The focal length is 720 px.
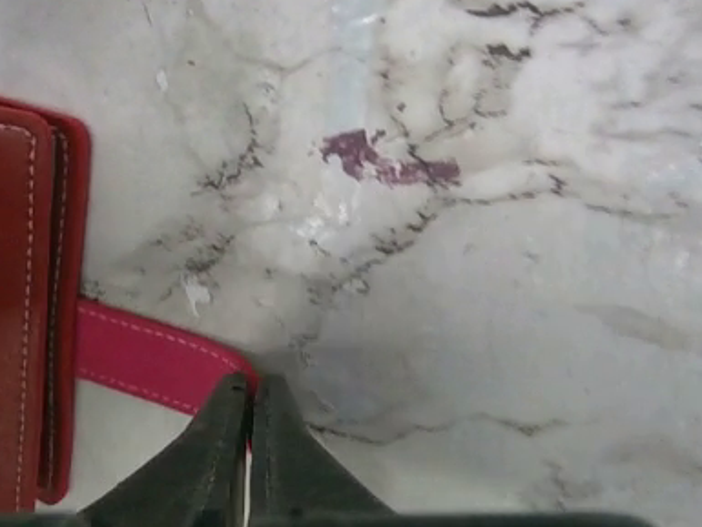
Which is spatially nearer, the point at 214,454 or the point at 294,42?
the point at 214,454

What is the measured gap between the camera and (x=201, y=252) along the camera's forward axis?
0.487ft

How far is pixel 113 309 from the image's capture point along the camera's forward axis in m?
0.16

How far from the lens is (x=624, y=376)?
0.451 feet

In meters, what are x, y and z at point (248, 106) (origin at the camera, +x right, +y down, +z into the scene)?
(-0.019, -0.029, 0.135)

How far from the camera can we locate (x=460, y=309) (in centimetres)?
14.0

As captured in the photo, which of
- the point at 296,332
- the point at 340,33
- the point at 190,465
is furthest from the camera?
the point at 296,332

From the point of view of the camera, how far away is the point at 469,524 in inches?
1.32

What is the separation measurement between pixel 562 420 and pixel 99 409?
0.348 feet

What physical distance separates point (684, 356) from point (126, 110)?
0.379 feet

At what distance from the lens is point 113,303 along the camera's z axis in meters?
0.16

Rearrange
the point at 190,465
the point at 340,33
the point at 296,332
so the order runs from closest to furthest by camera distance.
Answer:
the point at 190,465 → the point at 340,33 → the point at 296,332

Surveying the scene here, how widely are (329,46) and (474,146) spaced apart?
31 millimetres

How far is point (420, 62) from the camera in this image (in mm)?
126

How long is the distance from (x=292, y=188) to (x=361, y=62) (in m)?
0.03

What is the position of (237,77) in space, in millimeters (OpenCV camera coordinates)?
(-21, -35, 134)

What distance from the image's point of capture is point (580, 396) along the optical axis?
0.462ft

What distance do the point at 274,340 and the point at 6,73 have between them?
3.10 inches

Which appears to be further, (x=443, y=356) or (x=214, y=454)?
(x=443, y=356)

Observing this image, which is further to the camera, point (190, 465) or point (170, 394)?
point (170, 394)

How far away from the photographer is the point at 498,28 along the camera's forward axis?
12.2 cm

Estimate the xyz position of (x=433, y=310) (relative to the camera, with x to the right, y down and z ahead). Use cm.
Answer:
(1.6, 0.9, 14.1)

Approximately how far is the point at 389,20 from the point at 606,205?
4.9 centimetres
